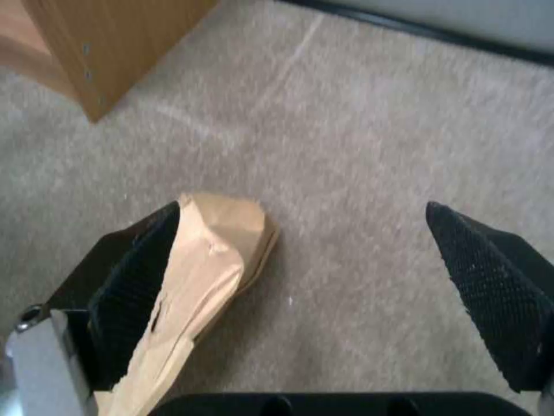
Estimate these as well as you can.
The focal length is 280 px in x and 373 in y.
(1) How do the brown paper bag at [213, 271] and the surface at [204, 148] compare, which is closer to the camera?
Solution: brown paper bag at [213, 271]
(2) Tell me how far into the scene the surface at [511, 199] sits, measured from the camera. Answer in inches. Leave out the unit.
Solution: 10.8
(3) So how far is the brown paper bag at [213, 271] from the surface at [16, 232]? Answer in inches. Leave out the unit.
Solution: 10.0
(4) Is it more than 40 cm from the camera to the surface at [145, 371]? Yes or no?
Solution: no
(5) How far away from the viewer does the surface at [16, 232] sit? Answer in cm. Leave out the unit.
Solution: 29.6
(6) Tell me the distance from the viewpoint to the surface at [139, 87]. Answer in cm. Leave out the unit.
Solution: 40.3
